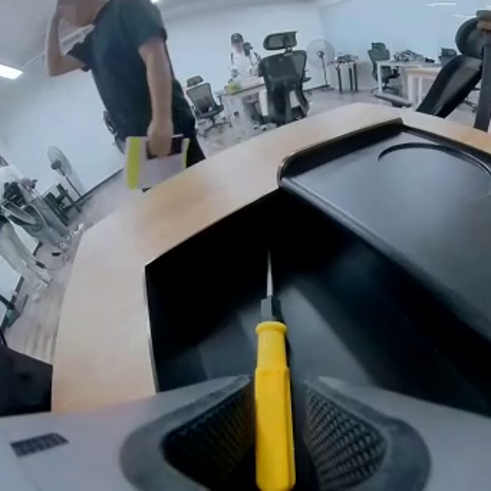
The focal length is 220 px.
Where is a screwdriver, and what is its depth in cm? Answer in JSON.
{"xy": [272, 425], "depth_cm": 9.7}
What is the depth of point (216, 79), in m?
3.473
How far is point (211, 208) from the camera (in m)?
0.289
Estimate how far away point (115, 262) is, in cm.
27.2
